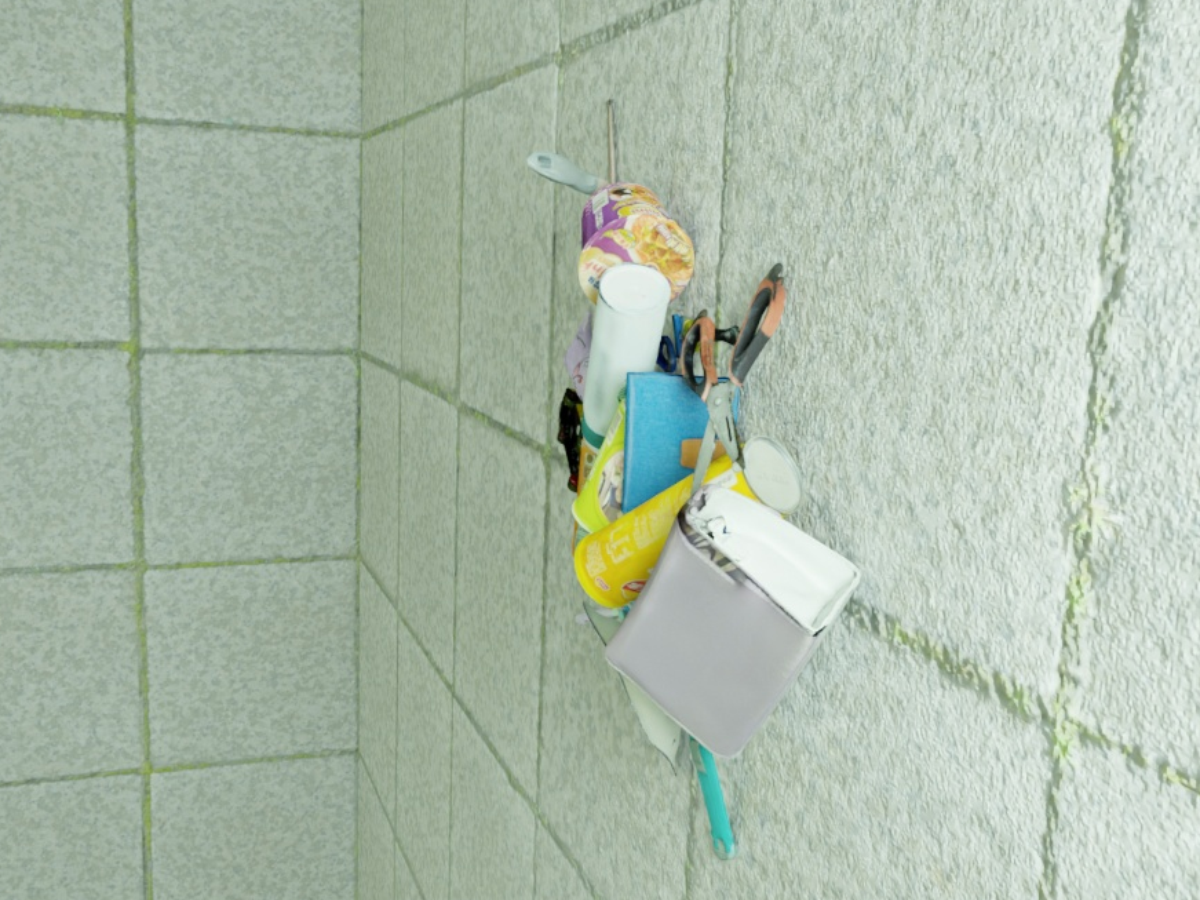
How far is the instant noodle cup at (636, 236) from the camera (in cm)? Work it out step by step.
Edge pixels: (595, 191), (595, 301)
Real size ≈ 10.7 cm
Size in pixels = 301 - 191 = 110 px
Focal length ≈ 1260 px
Depth = focal length × real size / size in pixels = 1260 × 10.7 / 110 = 122.6 cm
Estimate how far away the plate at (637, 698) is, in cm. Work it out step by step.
Edge pixels: (593, 601), (676, 769)
Real size ≈ 18.3 cm
Size in pixels = √((676 - 593)² + (769 - 601)²) = 187 px
Depth = focal length × real size / size in pixels = 1260 × 18.3 / 187 = 123.3 cm
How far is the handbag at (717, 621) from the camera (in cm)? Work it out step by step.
Edge pixels: (789, 523), (663, 712)
Real size ≈ 18.0 cm
Size in pixels = √((789 - 663)² + (712 - 523)²) = 227 px
Depth = focal length × real size / size in pixels = 1260 × 18.0 / 227 = 99.9 cm
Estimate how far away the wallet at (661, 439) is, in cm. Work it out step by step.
Edge pixels: (632, 373), (628, 512)
Real size ≈ 12.5 cm
Size in pixels = √((632 - 628)² + (512 - 373)²) = 139 px
Depth = focal length × real size / size in pixels = 1260 × 12.5 / 139 = 113.3 cm
